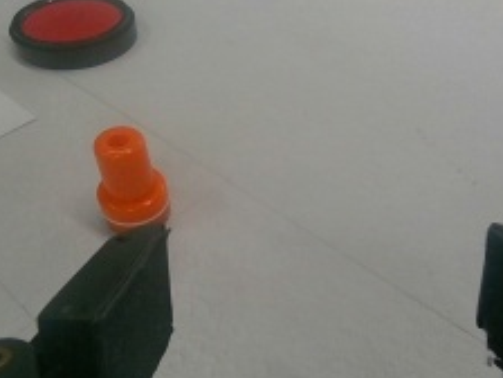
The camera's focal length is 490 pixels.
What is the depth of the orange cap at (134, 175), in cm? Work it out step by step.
True span: about 2.1 cm
Endpoints: (100, 185), (157, 169)
Apparent span = sqrt((157 - 100)^2 + (185 - 169)^2) = 59 px
Depth = focal length * true span / apparent span = 490 * 2.1 / 59 = 17.4 cm
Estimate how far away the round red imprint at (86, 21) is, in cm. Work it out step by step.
True span: about 5.4 cm
Endpoints: (25, 21), (120, 21)
Apparent span = 120 - 25 = 95 px
Depth = focal length * true span / apparent span = 490 * 5.4 / 95 = 27.9 cm
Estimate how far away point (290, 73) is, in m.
0.267
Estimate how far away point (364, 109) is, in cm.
24.7
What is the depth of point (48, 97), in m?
0.249
